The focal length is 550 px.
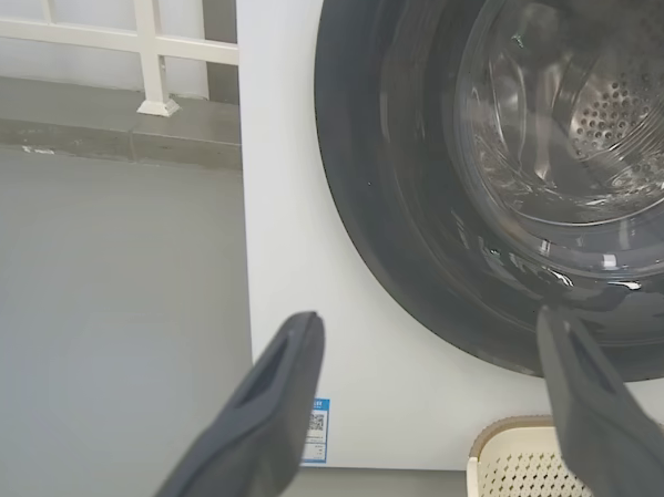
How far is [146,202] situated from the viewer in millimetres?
1080

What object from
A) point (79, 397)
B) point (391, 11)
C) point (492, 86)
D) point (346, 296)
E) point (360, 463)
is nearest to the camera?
point (391, 11)

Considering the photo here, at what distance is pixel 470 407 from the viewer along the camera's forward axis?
0.537 meters

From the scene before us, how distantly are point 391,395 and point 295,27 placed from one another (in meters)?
0.345

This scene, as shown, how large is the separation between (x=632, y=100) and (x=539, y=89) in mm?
81

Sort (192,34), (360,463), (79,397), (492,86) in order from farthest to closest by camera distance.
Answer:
(192,34)
(79,397)
(360,463)
(492,86)

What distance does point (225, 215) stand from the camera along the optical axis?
3.474ft

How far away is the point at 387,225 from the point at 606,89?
0.690 feet

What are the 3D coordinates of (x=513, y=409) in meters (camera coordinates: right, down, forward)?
(0.183, 0.165, 0.536)

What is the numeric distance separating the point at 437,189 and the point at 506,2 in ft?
0.456

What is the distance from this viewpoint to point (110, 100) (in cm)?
123.0

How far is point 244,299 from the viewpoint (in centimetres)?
86.0

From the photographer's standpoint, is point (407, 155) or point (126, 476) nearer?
point (407, 155)

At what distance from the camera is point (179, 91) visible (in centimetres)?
121.0

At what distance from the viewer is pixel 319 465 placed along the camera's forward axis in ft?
1.963

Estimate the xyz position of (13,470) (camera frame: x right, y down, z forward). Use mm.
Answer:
(-314, 224, 619)

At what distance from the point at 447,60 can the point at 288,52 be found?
10.4cm

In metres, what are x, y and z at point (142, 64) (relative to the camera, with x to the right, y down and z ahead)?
(-0.365, -0.361, 1.147)

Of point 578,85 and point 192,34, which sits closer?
point 578,85

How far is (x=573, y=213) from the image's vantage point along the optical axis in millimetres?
456

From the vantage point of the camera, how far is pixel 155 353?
30.13 inches

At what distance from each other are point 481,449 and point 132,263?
0.628 m

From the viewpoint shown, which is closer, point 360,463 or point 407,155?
point 407,155
